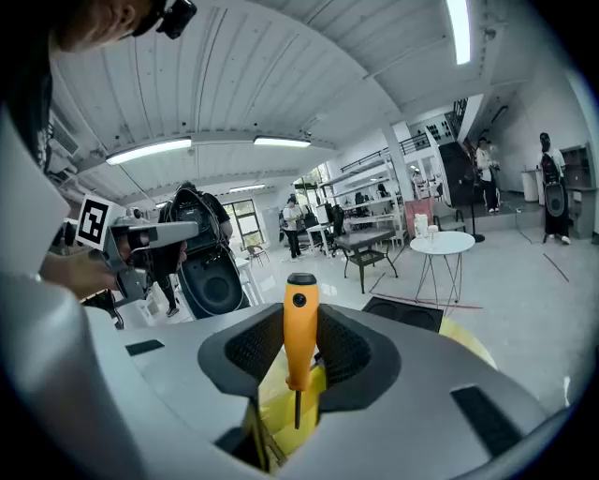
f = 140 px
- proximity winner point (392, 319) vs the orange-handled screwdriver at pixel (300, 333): the orange-handled screwdriver at pixel (300, 333)
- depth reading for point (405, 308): 0.28 meters
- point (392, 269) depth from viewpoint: 1.96 meters
